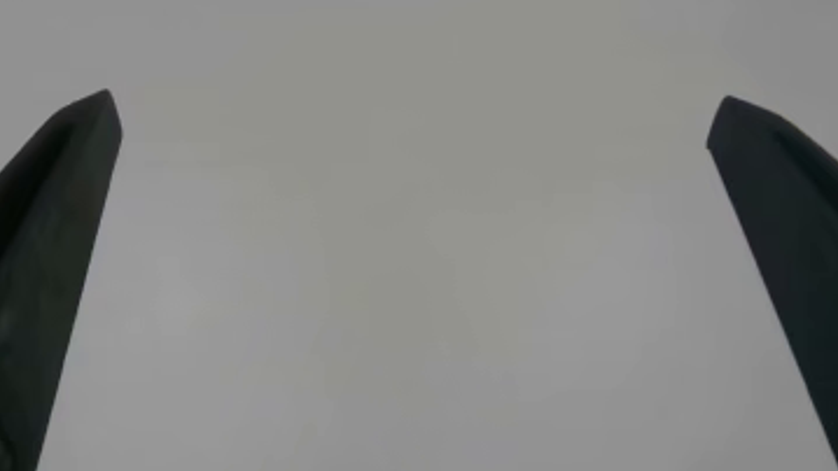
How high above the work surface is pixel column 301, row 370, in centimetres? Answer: 0.0
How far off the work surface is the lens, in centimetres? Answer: 22.8
